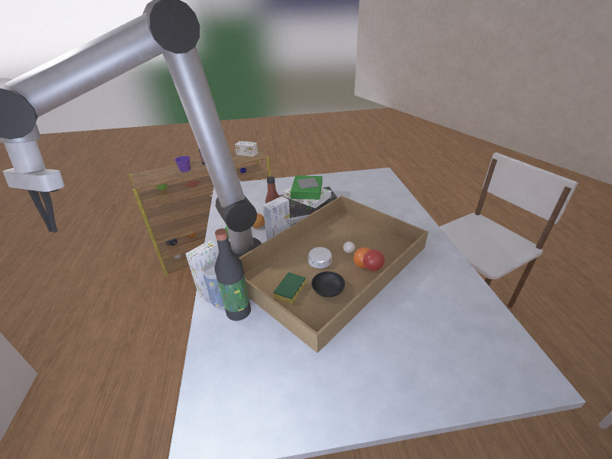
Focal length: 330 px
direct distance pixel column 326, row 391–the box at pixel column 276, row 216 (meters) = 0.61
the tile at pixel column 307, row 183 camera depth (meters) = 1.40
camera depth of the bowl at pixel column 328, row 284 (meters) = 1.08
